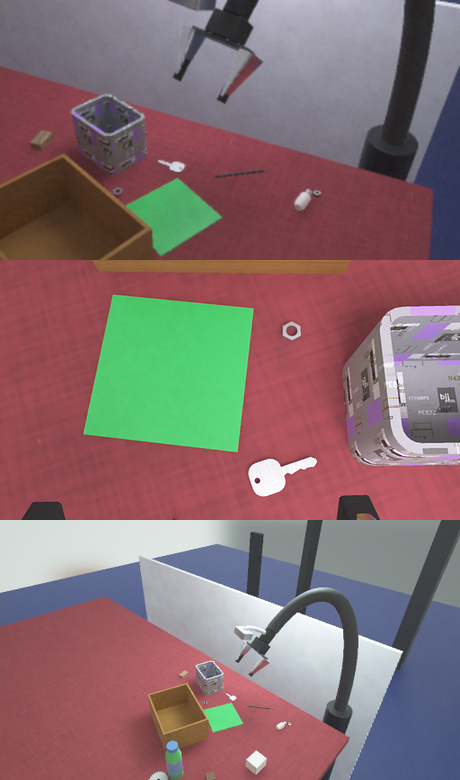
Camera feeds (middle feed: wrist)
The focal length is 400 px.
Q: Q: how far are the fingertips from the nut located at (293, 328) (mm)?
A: 203
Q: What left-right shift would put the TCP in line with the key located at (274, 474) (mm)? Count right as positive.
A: +39
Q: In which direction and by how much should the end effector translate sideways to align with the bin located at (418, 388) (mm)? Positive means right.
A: +141
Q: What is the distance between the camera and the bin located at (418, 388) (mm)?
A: 280
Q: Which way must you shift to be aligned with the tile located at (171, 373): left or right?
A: left
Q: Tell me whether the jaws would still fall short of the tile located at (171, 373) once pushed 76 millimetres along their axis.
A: yes
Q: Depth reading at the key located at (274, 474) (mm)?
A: 267
